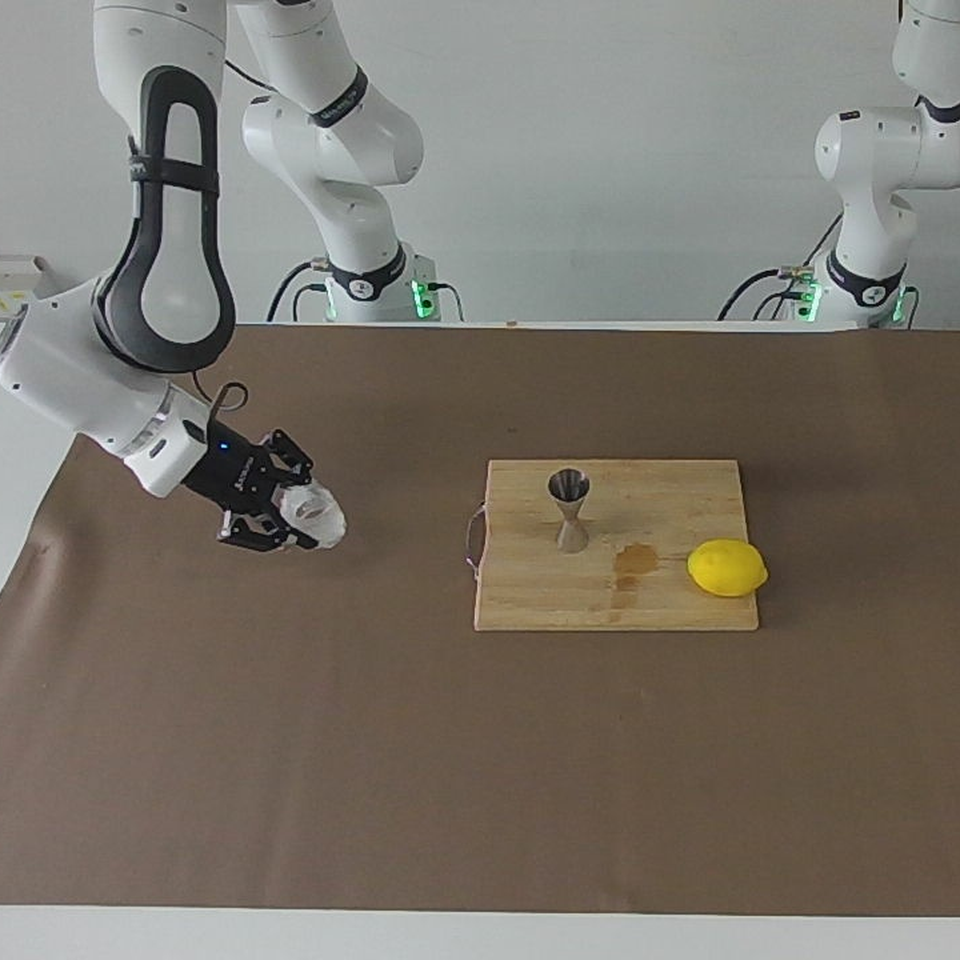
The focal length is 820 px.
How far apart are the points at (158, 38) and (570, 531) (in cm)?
63.3
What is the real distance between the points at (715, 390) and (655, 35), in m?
0.77
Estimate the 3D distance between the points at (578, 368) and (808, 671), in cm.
54.1
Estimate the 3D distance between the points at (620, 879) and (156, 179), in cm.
76.3
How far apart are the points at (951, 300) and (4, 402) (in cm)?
195.9
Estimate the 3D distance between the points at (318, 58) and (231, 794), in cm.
84.4
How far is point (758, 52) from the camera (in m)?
1.54
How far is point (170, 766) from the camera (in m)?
0.86
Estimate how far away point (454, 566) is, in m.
1.00
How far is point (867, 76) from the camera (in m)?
1.57
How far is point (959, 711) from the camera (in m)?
0.90
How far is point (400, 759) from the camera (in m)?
0.86
